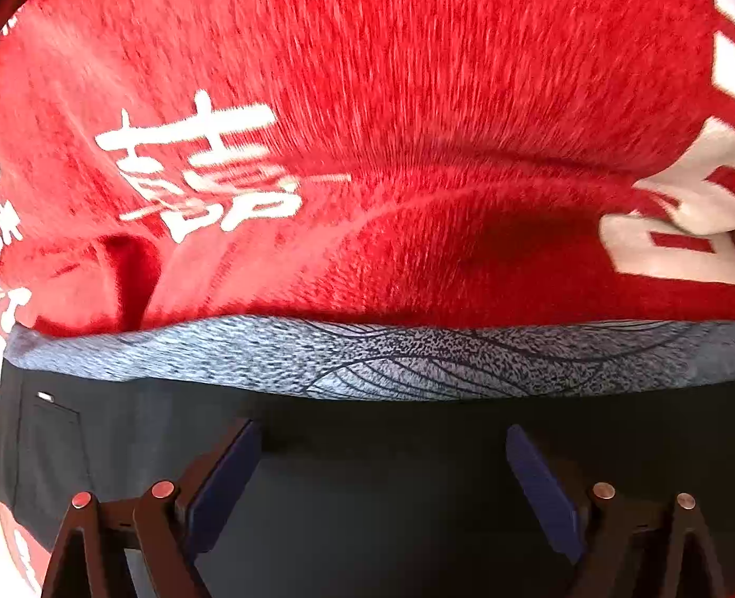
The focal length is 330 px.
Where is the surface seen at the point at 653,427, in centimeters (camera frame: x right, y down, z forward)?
(15.4, 6.5, 11.3)

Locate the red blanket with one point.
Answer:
(379, 102)

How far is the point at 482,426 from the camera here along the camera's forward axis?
0.13 m

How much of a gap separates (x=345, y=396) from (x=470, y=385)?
59mm

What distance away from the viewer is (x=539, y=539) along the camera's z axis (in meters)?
0.10

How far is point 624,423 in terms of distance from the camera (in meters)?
0.12

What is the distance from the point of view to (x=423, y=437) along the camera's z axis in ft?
0.45

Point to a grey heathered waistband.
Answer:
(379, 358)

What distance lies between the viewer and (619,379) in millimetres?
128

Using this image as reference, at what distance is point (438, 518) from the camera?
0.392 feet

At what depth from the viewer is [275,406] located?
0.15 metres

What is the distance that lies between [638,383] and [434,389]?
0.381 ft

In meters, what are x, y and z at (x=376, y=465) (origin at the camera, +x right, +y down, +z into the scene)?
(0.003, 0.075, 0.134)

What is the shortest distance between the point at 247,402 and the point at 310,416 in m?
0.04

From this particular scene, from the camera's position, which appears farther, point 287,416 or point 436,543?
point 287,416

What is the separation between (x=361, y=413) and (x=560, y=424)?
96 mm

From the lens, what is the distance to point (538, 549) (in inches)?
4.03
